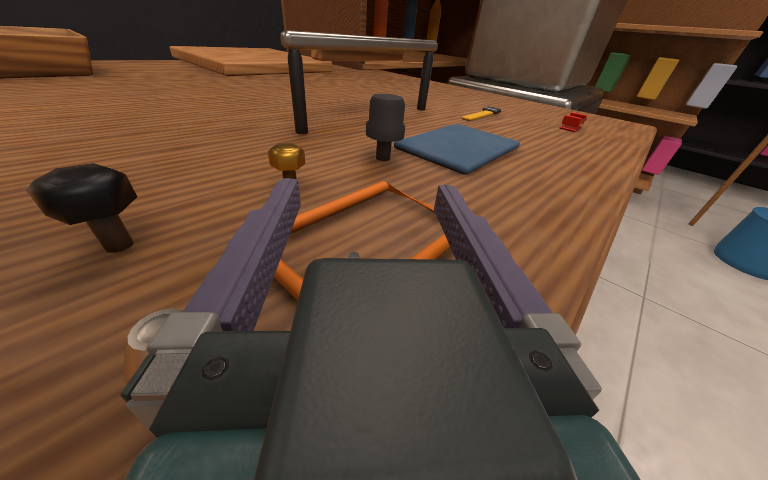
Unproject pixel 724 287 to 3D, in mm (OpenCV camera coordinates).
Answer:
(1943, 271, 1593)

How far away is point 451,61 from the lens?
183.2 centimetres

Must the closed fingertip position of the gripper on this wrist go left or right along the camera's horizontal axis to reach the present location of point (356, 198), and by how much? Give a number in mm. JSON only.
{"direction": "left", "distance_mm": 23}

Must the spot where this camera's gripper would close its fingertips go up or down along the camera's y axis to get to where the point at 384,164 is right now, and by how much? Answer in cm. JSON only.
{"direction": "up", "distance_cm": 9.1}

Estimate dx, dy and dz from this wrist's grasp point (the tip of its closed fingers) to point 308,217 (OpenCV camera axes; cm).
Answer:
(-6.7, 0.4, 11.4)

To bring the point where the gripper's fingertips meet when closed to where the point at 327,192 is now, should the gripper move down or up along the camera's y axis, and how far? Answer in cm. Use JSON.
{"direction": "up", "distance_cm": 3.3}

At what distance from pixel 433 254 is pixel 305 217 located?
0.131 meters

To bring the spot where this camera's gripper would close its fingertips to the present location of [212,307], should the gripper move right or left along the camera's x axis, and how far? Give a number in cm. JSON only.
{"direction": "left", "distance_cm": 3.9}

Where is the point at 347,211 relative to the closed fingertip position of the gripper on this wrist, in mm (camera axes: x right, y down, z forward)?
(-33, -6, 152)

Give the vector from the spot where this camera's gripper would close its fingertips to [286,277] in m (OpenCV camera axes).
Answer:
(-0.065, 0.055, 0.044)

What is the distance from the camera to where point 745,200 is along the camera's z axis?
2.637m

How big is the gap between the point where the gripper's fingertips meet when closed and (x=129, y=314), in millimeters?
184

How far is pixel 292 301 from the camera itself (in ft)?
0.692

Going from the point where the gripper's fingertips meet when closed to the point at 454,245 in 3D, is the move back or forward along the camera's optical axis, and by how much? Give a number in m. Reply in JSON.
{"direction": "back", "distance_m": 0.031}

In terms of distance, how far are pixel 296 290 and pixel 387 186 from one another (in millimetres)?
196

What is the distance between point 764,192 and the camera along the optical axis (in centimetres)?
284.5

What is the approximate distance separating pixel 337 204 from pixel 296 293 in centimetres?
12.9

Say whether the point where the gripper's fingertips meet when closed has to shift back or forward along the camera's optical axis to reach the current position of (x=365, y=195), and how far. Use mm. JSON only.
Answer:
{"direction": "forward", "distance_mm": 164}

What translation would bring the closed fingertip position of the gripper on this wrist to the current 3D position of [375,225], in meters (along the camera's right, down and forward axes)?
(0.000, 0.011, 0.134)

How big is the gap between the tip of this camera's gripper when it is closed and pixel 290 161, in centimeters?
18.3
